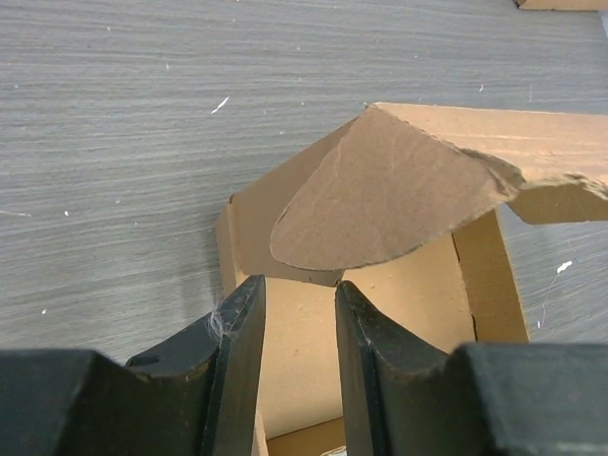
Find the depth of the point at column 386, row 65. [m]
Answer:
Estimated at 0.456 m.
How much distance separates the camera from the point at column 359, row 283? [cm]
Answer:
It's 37.5 cm away.
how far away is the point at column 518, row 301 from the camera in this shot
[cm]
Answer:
I'd say 37.4 cm.
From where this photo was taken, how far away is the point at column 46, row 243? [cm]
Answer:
The camera is 28.7 cm from the point at column 46, row 243.
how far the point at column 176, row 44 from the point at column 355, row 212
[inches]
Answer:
I'd say 12.6 in.
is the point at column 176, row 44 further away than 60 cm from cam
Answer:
nope
